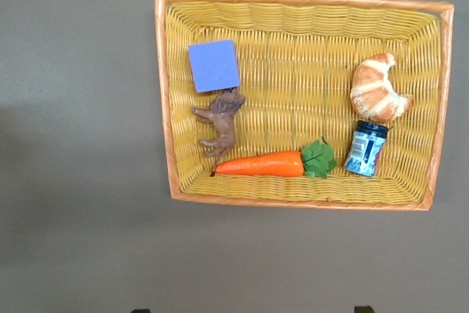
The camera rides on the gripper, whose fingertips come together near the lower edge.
Relative to the camera, the yellow tray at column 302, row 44 sits at a depth of fifty-one centimetres.
Relative to the camera, the croissant sits at a depth of forty-nine centimetres.
Relative to the camera, the brown figurine at column 220, row 112 sits at a depth of fifty-one centimetres.
